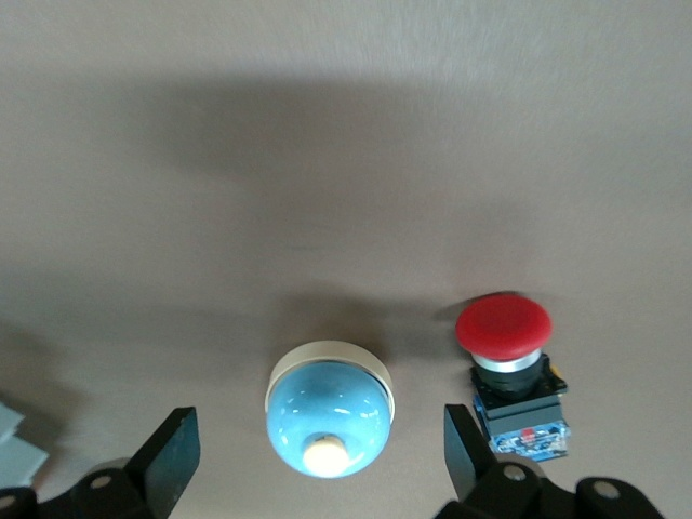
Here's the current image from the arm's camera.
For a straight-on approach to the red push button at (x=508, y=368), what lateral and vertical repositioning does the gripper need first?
Right by 75mm; up by 17mm
